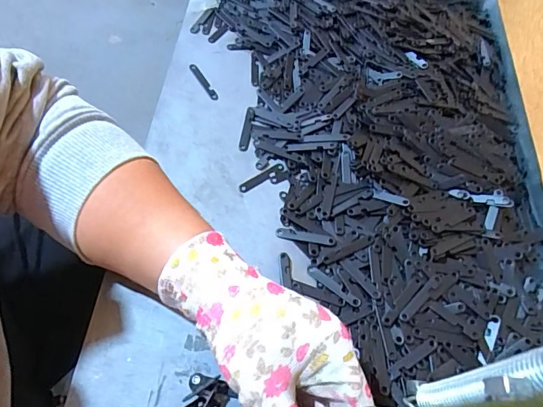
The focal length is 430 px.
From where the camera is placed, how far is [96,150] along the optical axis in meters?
0.292

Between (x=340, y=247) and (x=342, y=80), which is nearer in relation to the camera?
(x=340, y=247)

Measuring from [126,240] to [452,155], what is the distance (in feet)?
1.052

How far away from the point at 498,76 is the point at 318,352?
1.414ft

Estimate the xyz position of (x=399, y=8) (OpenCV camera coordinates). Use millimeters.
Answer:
(157, -241, 518)

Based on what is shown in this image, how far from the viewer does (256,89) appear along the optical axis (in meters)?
0.458

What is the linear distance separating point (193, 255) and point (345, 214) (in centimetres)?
17.6

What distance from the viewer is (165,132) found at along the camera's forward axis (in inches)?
16.14

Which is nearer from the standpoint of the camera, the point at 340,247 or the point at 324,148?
the point at 340,247

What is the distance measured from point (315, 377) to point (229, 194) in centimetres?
19.0

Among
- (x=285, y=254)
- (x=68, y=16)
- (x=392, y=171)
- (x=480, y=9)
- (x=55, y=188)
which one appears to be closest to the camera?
(x=55, y=188)

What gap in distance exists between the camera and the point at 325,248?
14.84 inches

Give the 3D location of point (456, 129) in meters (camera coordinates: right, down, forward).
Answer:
(0.190, -0.077, 0.441)

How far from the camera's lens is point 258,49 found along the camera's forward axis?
48.6 cm

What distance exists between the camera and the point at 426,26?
0.514 metres

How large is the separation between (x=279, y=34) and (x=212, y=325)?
0.368 metres

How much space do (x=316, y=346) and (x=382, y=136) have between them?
0.839 ft

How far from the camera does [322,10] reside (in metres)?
0.524

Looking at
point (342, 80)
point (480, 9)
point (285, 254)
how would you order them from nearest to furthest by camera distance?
1. point (285, 254)
2. point (342, 80)
3. point (480, 9)

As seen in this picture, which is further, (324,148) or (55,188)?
(324,148)

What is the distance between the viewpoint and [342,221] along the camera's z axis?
1.285 ft

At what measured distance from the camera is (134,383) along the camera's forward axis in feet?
1.000

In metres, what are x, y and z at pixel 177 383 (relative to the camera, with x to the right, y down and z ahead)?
(-0.067, 0.128, 0.312)
